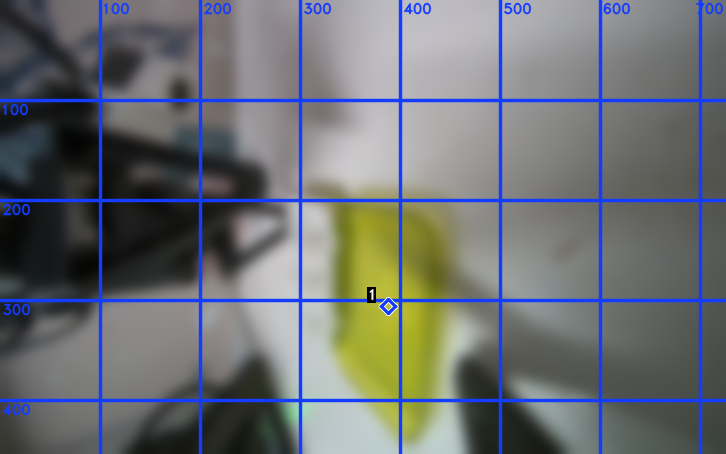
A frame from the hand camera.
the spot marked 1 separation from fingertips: 4 cm.
